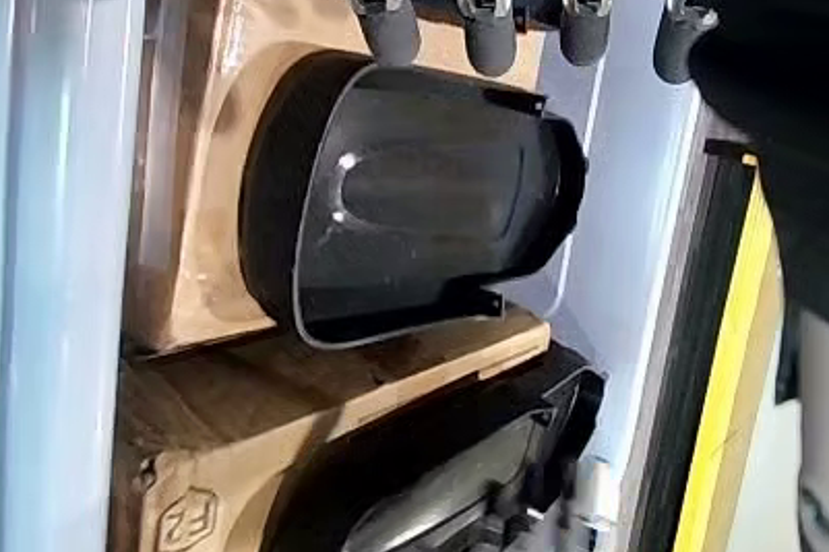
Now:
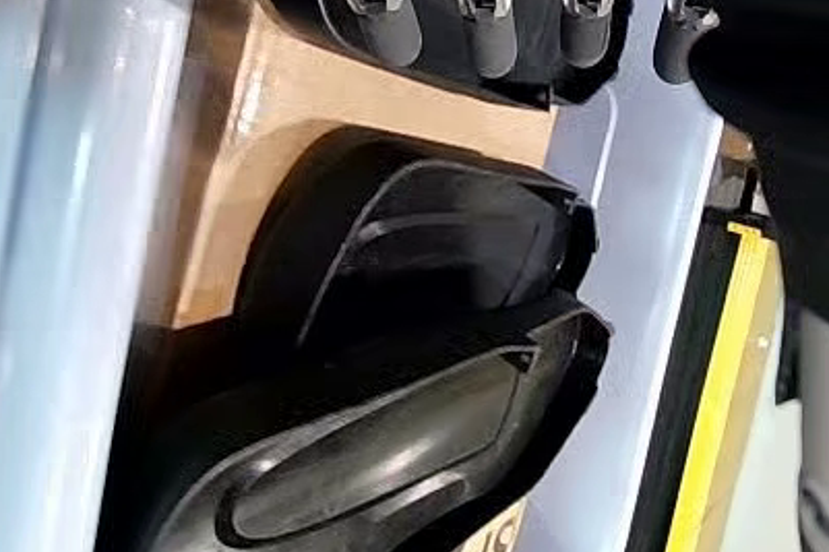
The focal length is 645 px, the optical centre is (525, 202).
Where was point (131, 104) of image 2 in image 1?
[105, 23]
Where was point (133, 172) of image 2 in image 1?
[114, 85]
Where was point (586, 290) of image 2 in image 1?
[581, 213]
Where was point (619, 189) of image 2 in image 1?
[608, 113]
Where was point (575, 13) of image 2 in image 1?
on the gripper
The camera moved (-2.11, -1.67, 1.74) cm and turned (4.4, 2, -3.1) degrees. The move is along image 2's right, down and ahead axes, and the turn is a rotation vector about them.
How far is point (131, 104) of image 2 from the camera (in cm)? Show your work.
Same point in image 1: (105, 23)
Lens distortion: small
With the camera's turn undone = (105, 23) rotated by (-4.4, -2, 3.1) degrees = (90, 49)
Shift in y = 49 - 104 = -55 px
Pixels from centre = 49 - 202 = -153 px
Depth = (focal length * move down - pixels from centre * move ahead) / shift = (645 * (-1.67) - (-153) * 1.74) / (-55) = (-1077.15 - (-266.22)) / (-55) = -810.93 / (-55) = 14.7 cm
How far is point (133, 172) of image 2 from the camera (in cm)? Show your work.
Same point in image 1: (114, 85)
Lens distortion: small
With the camera's turn undone = (114, 85) rotated by (-4.4, -2, 3.1) degrees = (93, 111)
Shift in y = 111 - 172 = -61 px
Pixels from centre = 111 - 202 = -91 px
Depth = (focal length * move down - pixels from centre * move ahead) / shift = (645 * (-1.67) - (-91) * 1.74) / (-61) = (-1077.15 - (-158.34)) / (-61) = -918.81 / (-61) = 15.1 cm
